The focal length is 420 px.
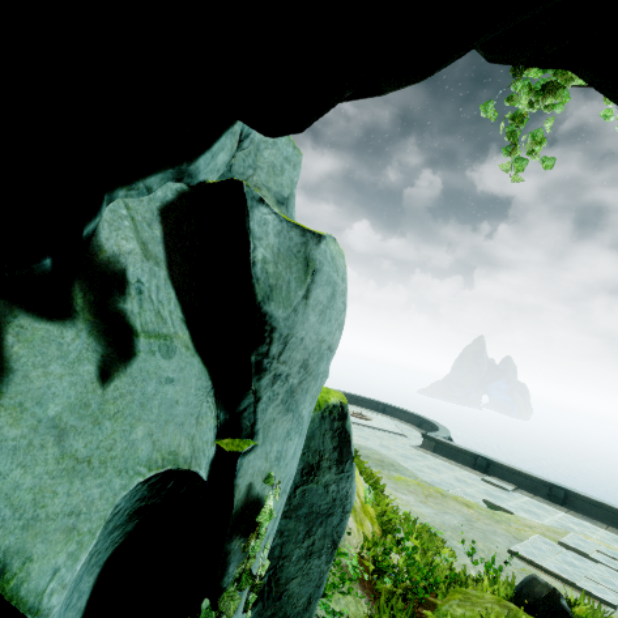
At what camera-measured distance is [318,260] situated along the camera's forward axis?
358 centimetres

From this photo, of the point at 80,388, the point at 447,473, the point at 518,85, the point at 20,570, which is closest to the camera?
the point at 20,570

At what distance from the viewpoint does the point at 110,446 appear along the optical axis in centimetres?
212

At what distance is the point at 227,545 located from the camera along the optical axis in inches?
115

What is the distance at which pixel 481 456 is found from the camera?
2178cm

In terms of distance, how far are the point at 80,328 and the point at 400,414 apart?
110ft

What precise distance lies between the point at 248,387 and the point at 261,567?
1690mm

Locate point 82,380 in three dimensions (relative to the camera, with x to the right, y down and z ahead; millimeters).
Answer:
(-1112, 359, 2038)

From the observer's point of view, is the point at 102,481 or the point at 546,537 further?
the point at 546,537

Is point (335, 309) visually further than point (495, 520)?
No

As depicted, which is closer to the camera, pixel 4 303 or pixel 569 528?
pixel 4 303

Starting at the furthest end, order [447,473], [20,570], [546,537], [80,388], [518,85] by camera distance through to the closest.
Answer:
[447,473], [546,537], [518,85], [80,388], [20,570]

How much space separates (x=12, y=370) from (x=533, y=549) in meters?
13.5

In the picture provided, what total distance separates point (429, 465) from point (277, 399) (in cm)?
1956

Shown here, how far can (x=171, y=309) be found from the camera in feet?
9.01

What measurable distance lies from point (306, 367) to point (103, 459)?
1941 millimetres

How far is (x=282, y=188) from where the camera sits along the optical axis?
437cm

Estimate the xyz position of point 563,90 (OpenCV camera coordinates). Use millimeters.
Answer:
(2139, -1818, 3645)

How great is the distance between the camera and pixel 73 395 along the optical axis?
77.8 inches

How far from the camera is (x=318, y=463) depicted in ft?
15.3

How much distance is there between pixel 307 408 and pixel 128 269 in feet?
7.13

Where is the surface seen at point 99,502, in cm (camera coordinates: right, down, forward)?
(-103, 96, 200)

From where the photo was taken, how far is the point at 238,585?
301 cm
